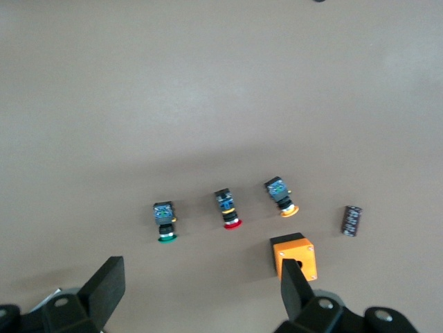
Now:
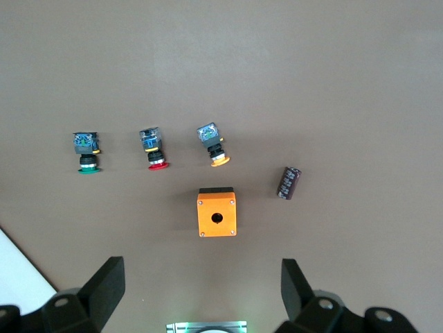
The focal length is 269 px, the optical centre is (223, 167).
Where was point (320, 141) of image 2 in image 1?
[373, 179]
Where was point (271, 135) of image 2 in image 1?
[330, 180]
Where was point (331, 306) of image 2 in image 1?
on the gripper
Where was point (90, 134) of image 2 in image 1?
[168, 205]
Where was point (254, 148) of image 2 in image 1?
[316, 193]
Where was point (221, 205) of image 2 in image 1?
[300, 252]
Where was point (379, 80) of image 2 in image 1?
[416, 119]
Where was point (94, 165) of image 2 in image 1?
[173, 233]
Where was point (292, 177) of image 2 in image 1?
[356, 215]
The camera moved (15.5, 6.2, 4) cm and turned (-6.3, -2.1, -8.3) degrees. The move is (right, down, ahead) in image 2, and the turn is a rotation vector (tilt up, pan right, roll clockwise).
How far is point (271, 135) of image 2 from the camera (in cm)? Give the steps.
Same point in image 1: (330, 180)
Lens distortion: small
With the camera's turn undone = (330, 180) rotated by (6.3, 2.1, 8.3) degrees = (340, 167)
Parallax in x = 340 − 271 = 69 px
Pixels from centre = 340 − 223 = 117 px
Depth = (focal length × move right − pixels from centre × move ahead) / parallax = (269 × 15.5 − 117 × 4) / 69 = (4169.5 − 468) / 69 = 3701.5 / 69 = 53.6 cm
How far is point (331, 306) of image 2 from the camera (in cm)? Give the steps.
Same point in image 1: it moves with the camera, so can't triangulate
Depth ≈ 10.2 cm
